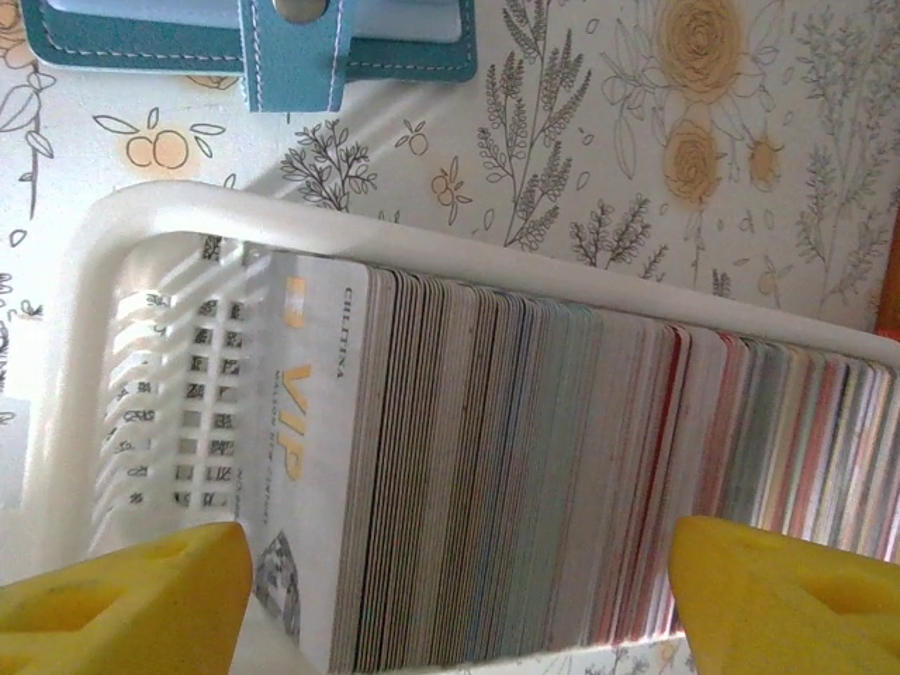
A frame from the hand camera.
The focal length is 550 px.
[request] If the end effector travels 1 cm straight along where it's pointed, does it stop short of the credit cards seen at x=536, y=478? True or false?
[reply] True
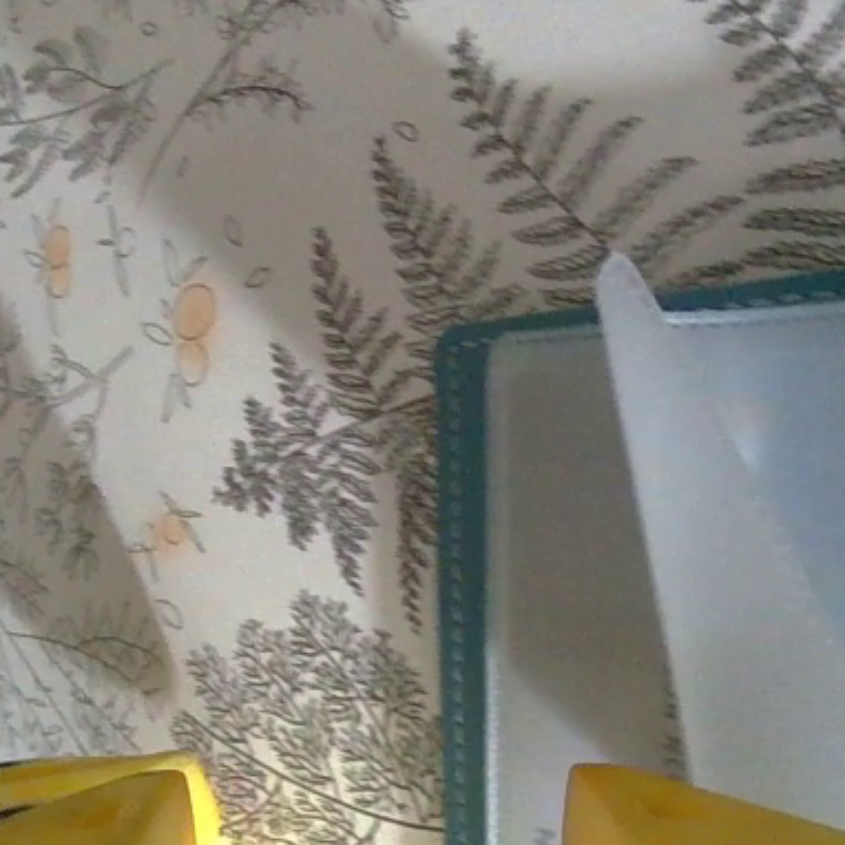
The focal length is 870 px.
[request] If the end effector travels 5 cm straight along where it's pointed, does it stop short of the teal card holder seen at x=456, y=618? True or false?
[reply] False
